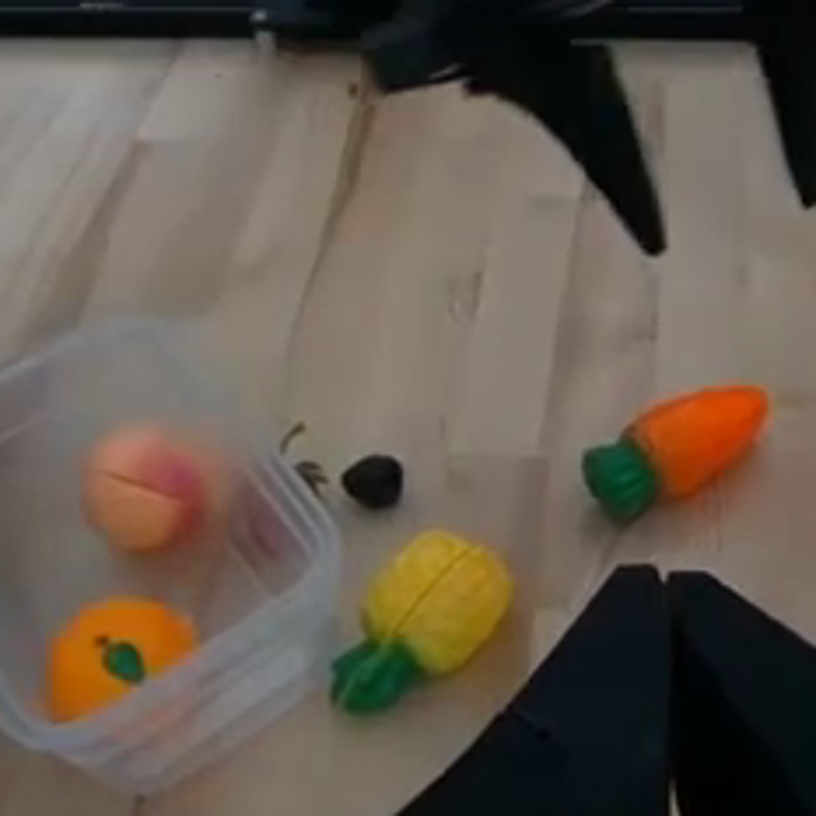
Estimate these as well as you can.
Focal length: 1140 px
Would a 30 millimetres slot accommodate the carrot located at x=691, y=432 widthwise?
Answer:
no
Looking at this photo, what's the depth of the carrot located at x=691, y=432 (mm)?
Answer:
485 millimetres
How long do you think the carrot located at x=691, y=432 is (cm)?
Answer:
8.7 centimetres
